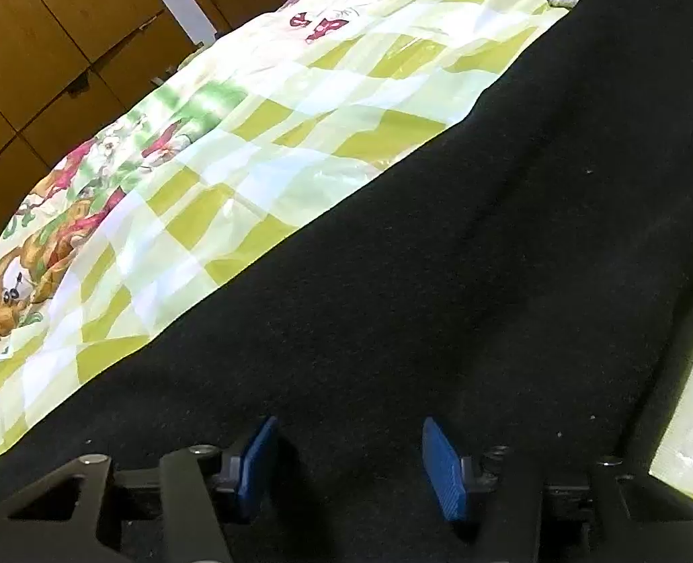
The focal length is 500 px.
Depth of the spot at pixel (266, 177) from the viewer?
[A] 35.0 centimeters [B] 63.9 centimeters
A
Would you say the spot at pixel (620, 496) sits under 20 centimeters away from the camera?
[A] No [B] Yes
B
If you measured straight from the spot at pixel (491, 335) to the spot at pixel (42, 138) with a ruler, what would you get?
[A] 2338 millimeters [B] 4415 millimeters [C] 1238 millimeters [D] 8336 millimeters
A
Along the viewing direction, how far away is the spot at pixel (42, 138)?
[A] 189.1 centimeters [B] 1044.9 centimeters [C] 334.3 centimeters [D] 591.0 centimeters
A
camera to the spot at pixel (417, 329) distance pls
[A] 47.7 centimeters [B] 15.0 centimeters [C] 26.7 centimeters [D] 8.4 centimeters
B
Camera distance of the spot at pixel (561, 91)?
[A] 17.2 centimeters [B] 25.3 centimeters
A
